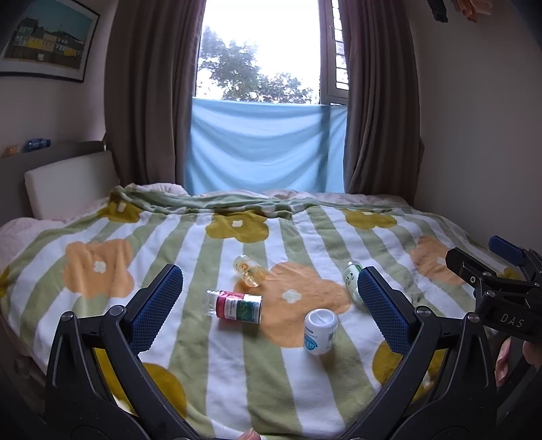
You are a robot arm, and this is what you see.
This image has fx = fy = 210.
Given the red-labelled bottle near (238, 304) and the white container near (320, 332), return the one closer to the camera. the white container
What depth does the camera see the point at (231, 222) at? 89 cm
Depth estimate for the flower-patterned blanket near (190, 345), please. 32 cm
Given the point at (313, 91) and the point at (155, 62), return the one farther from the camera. the point at (313, 91)
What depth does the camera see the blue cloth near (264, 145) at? 129 cm
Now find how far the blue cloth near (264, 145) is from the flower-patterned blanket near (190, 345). 119 cm
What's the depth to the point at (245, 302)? 39 cm
